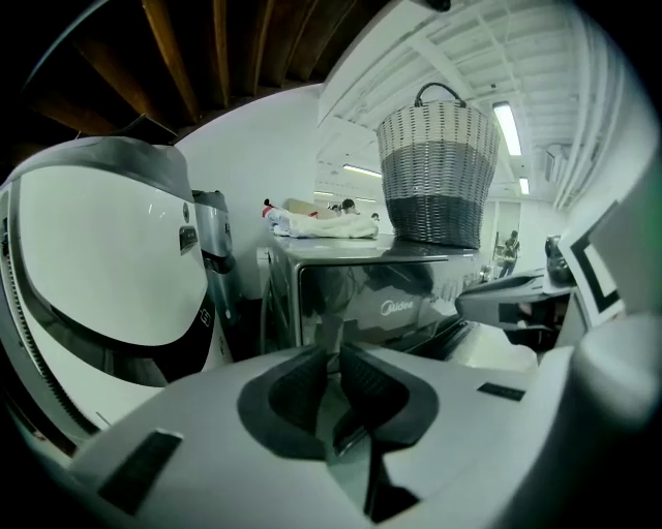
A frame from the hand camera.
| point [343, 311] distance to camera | 14 cm |
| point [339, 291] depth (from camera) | 14 cm |
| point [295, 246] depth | 19 cm |
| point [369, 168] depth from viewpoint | 368 cm |
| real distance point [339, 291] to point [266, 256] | 101 cm |
